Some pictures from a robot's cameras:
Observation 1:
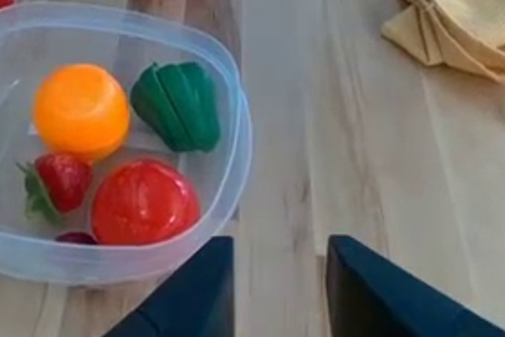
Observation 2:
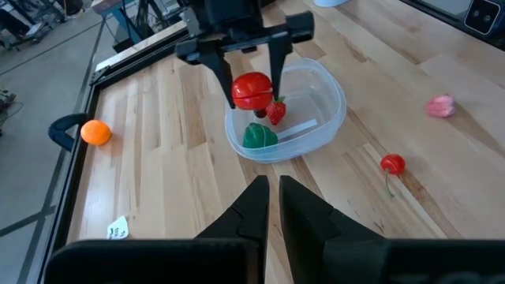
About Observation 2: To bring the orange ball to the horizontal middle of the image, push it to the right.
